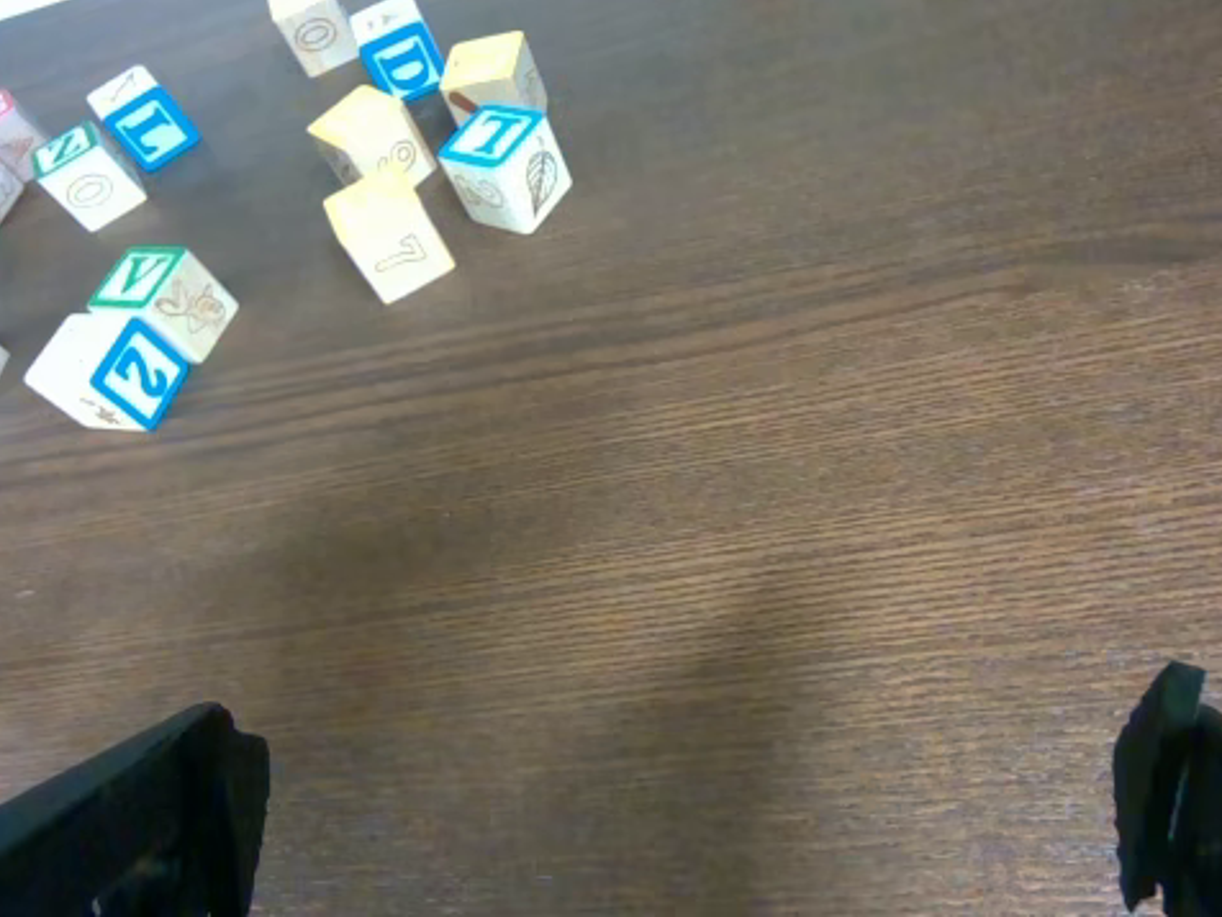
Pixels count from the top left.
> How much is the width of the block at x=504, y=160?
4.0 centimeters
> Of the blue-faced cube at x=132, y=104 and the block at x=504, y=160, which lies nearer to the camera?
The block
